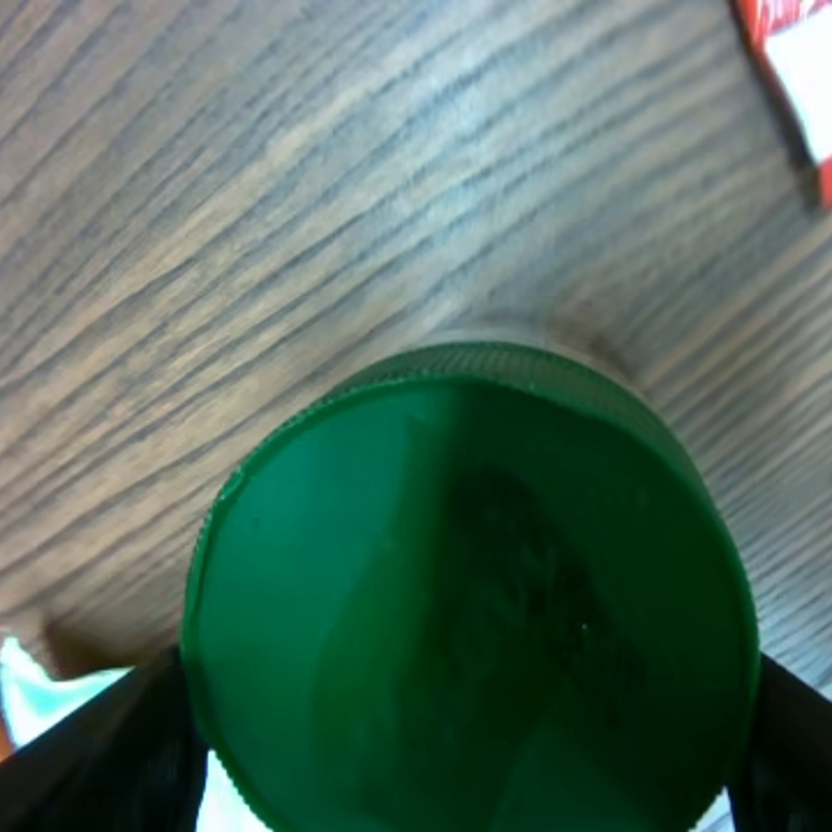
Q: tool tip to the round green cup, distance please
(in mm)
A: about 16 mm
